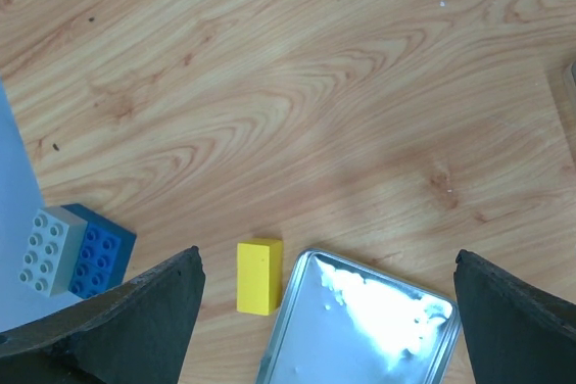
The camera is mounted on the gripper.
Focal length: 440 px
What gripper opening do I need for the yellow block @ [259, 251]? Answer: 3.1 cm.
Can u tell how long the yellow block @ [259, 251] is Answer: 5.3 cm.
